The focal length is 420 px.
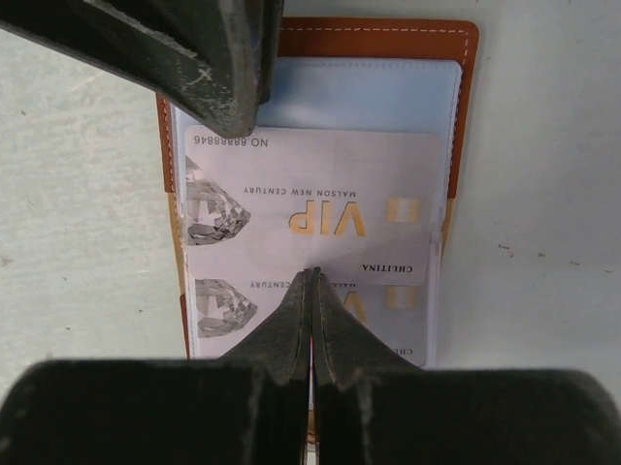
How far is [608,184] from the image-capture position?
0.155 meters

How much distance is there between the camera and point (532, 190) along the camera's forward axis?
156mm

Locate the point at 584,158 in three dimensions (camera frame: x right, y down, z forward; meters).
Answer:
(0.101, -0.027, 0.151)

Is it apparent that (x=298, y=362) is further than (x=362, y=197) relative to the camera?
No

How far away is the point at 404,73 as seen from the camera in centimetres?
13.2

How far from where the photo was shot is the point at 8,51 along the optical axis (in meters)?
0.137

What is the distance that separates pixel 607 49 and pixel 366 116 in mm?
85

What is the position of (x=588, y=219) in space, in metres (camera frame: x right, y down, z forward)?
(0.108, -0.005, 0.160)

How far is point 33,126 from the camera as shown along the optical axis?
0.479 ft

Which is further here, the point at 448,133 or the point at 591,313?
the point at 591,313

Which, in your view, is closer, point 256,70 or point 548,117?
point 256,70

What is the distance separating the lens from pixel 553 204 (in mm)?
158

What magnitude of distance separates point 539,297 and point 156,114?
0.167m

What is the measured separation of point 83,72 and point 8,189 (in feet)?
0.178

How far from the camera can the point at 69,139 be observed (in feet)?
0.484

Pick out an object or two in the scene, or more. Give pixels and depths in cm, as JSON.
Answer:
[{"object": "pale VIP credit card", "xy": [312, 207], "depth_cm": 14.5}]

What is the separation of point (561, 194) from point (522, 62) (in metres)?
0.052

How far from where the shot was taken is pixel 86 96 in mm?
142
